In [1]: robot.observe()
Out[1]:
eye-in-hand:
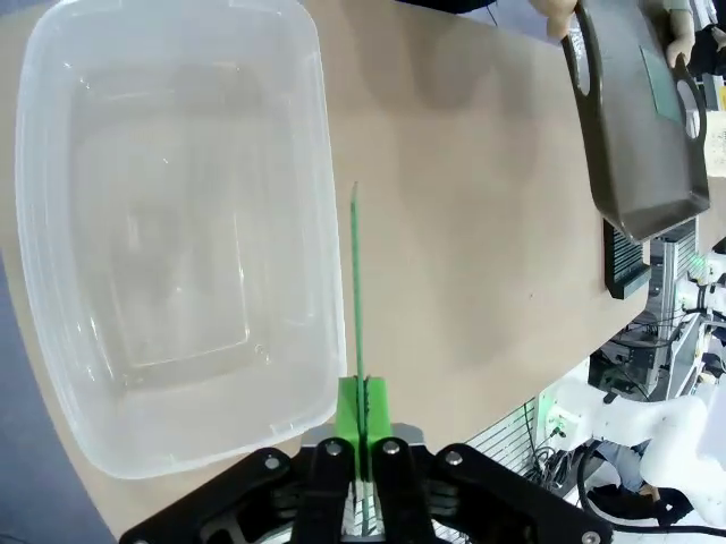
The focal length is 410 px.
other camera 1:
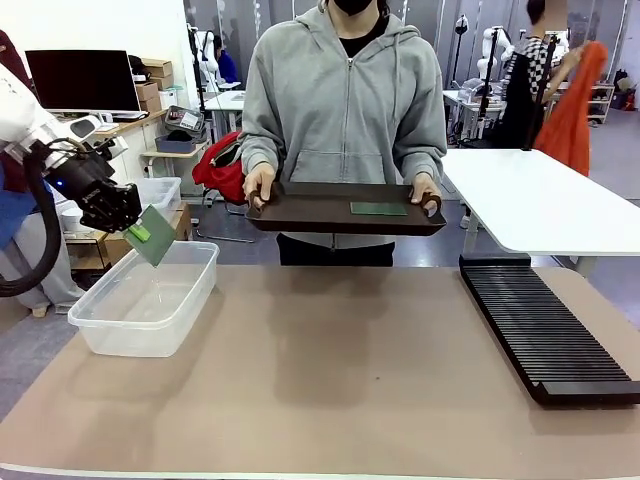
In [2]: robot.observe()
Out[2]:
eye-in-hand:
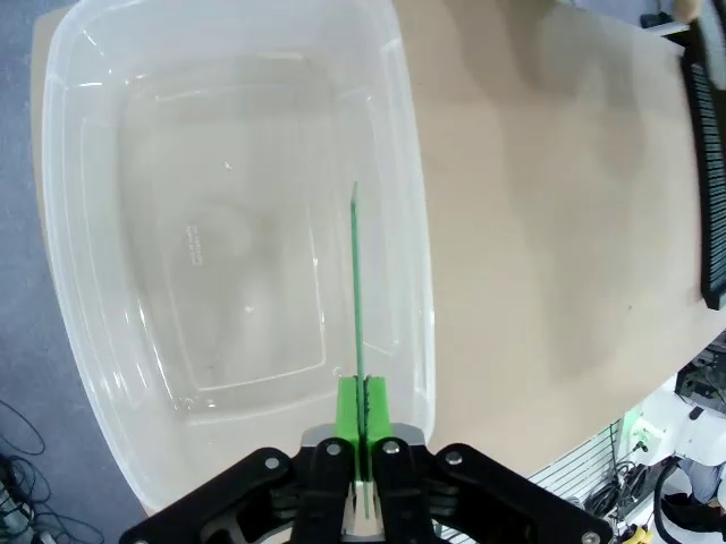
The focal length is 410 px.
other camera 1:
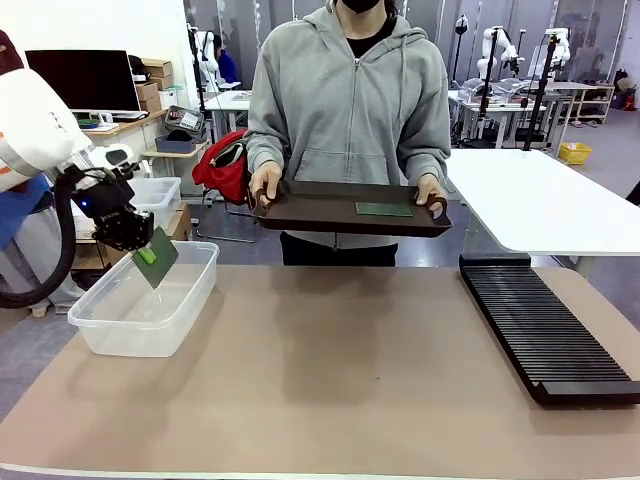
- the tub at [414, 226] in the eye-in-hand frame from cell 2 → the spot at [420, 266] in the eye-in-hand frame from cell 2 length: 2.4 cm
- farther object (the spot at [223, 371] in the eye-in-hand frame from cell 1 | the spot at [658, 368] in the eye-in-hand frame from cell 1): the spot at [658, 368] in the eye-in-hand frame from cell 1
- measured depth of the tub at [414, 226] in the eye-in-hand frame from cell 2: 24.0 cm
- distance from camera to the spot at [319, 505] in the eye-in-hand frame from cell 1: 8.3 cm
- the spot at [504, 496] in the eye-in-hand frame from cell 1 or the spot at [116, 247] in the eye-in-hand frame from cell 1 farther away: the spot at [116, 247] in the eye-in-hand frame from cell 1
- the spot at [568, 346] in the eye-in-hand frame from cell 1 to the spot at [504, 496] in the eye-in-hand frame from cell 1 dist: 69.1 cm
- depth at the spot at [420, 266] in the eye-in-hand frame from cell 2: 24.4 cm
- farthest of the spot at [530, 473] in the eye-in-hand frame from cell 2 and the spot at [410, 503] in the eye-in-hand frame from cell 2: the spot at [530, 473] in the eye-in-hand frame from cell 2
